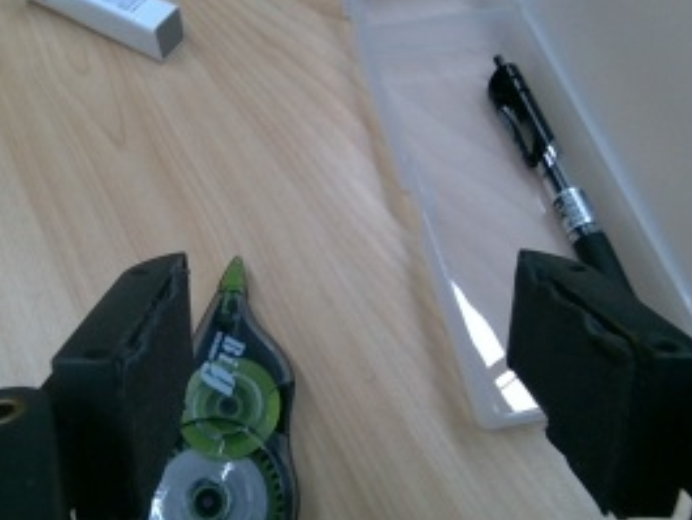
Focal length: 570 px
**Question:** Which is the more distant of the point at (434, 455) and the point at (471, 19)?
**Answer:** The point at (471, 19).

**Question:** Which is the more distant of the point at (513, 100) and the point at (682, 479)?
**Answer:** The point at (513, 100).

**Question:** Report the depth value at the point at (494, 163).
**Answer:** ~23.5cm.

